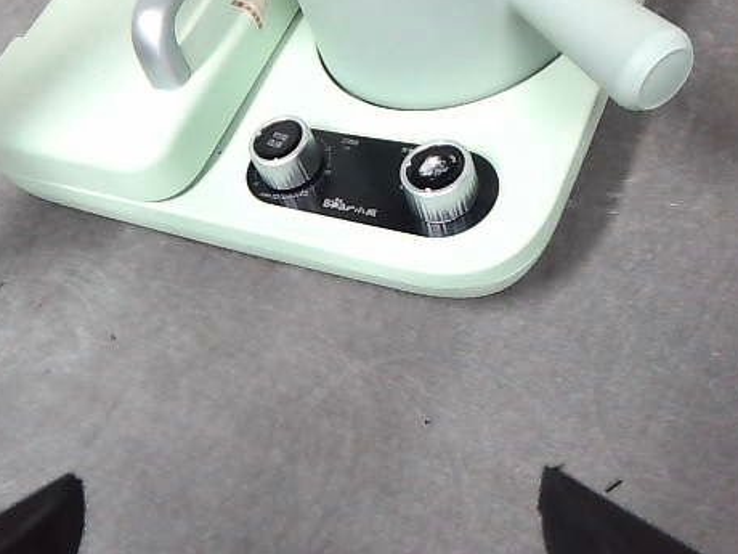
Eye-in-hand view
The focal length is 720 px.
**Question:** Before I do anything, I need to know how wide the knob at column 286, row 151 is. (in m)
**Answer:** 0.033 meters

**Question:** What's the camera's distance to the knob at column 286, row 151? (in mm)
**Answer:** 361 millimeters

